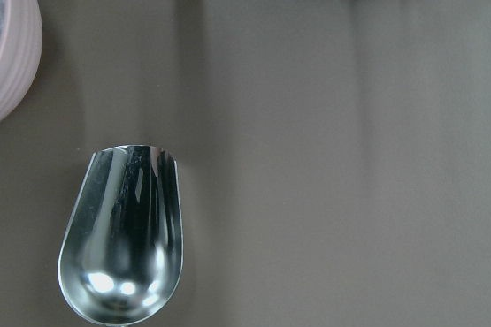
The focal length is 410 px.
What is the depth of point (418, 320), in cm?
35.8
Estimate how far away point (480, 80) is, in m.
0.347
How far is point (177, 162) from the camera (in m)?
0.355
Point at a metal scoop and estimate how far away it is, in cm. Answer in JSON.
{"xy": [120, 248], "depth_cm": 32.1}
